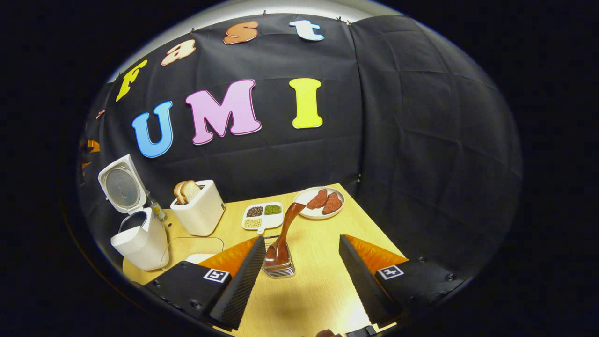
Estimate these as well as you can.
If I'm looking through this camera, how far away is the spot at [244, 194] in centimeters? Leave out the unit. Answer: 76.7
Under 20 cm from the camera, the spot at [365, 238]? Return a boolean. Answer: False
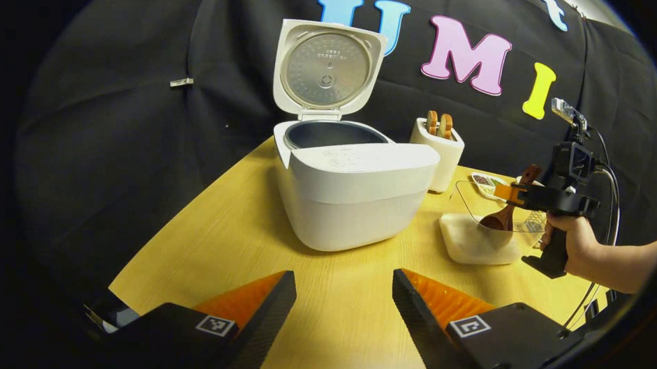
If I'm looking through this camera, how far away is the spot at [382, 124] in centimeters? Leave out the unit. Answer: 76.0
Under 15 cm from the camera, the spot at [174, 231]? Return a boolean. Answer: False
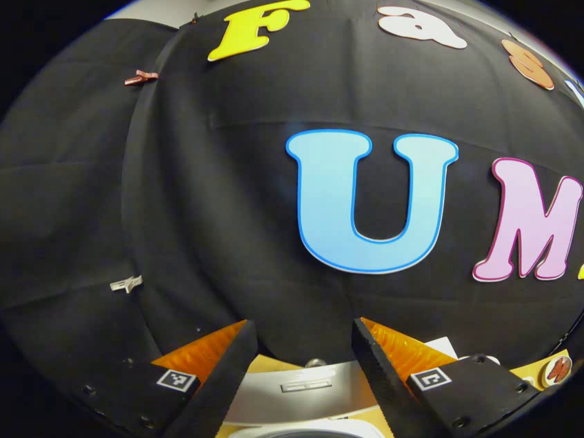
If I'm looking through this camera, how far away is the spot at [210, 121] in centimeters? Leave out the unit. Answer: 46.9
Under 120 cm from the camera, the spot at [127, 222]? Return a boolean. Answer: True
